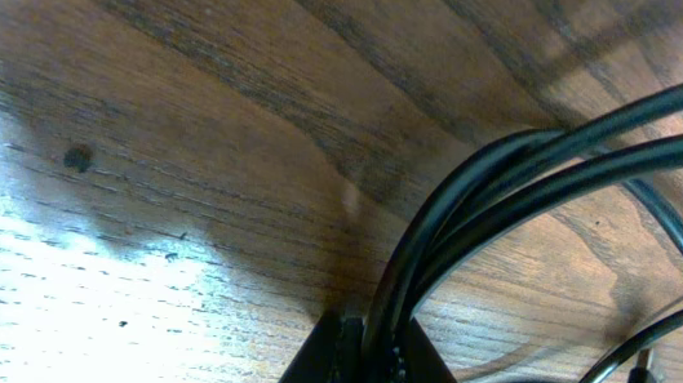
- What depth would a depth sensor at the camera report for the spot at column 651, row 197?
(A) 5.0cm
(B) 10.0cm
- (B) 10.0cm
- How far back from the lens is the spot at column 642, row 357?
(A) 16.2cm
(B) 32.3cm
- (A) 16.2cm
- Guess how far the spot at column 22, row 276 is from the lens.
(A) 10.8cm
(B) 16.9cm
(C) 6.9cm
(D) 26.3cm
- (C) 6.9cm
